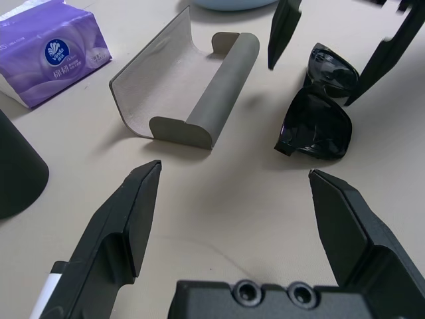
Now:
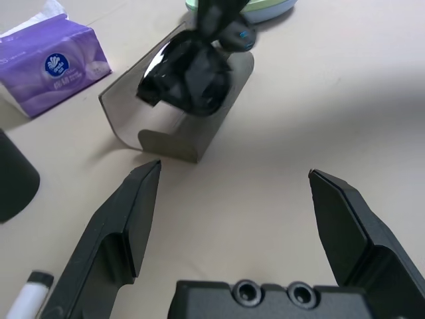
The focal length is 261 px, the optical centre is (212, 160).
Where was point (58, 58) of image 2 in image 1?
[58, 44]
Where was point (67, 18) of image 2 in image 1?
[64, 2]
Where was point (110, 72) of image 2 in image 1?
[110, 60]
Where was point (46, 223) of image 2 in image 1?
[58, 215]
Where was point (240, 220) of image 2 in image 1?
[260, 205]
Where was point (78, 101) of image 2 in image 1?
[80, 90]
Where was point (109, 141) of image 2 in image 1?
[118, 129]
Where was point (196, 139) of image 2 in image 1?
[210, 125]
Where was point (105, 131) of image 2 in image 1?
[114, 119]
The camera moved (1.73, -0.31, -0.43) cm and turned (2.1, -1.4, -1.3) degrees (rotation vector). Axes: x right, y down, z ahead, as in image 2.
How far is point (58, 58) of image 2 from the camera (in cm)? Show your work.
In image 1: (58, 44)
Lens distortion: small
Corrected for the turn = (58, 44) rotated by (-2.1, 1.4, 1.3) degrees = (71, 53)
Parallax in x = 71 - 58 = 13 px
Pixels from centre = 71 - 212 = -141 px
Depth = (focal length · move right - pixels from centre · move ahead) / parallax = (261 · 1.73 - (-141) · (-0.43)) / 13 = (451.53 - 60.63) / 13 = 390.9 / 13 = 30.1 cm
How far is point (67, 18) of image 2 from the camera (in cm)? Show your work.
In image 1: (64, 2)
Lens distortion: small
Corrected for the turn = (64, 2) rotated by (-2.1, 1.4, 1.3) degrees = (79, 14)
Parallax in x = 79 - 67 = 12 px
Pixels from centre = 79 - 212 = -133 px
Depth = (focal length · move right - pixels from centre · move ahead) / parallax = (261 · 1.73 - (-133) · (-0.43)) / 12 = (451.53 - 57.19) / 12 = 394.34 / 12 = 32.9 cm
